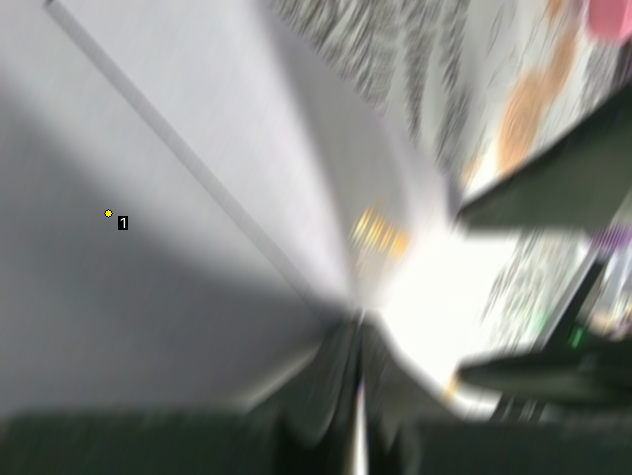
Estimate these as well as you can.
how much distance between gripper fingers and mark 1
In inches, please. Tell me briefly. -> Right now, mark 1 is 3.3 inches from the gripper tips.
